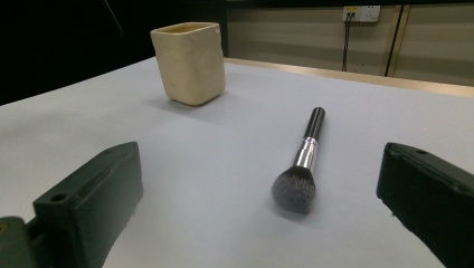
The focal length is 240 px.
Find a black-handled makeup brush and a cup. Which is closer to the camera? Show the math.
Black-handled makeup brush: pixel (293, 188), depth: about 18.4 cm
Cup: pixel (187, 41), depth: about 31.8 cm
Compare the depths: 18.4 < 31.8
Closer: black-handled makeup brush
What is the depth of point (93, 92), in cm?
47.9
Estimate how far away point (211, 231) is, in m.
0.18
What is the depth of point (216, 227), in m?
0.19
